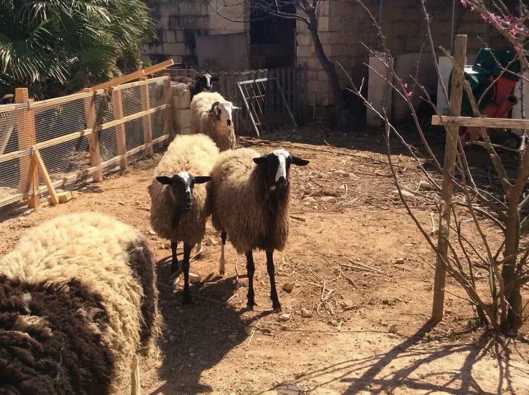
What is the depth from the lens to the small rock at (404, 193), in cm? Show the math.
Edges: (392, 191), (415, 196)
Real size across the line of sight ≈ 39.8 cm
Size in pixels = √((415 - 392)² + (196 - 191)²) = 24 px
Focal length ≈ 550 px
Distance from the camera = focal length · real size / size in pixels = 550 · 39.8 / 24 = 912.1 cm
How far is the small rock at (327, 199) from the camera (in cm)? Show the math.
Edges: (320, 199), (336, 199)
Real size across the line of sight ≈ 27.2 cm
Size in pixels = 336 - 320 = 16 px
Distance from the camera = focal length · real size / size in pixels = 550 · 27.2 / 16 = 935.0 cm
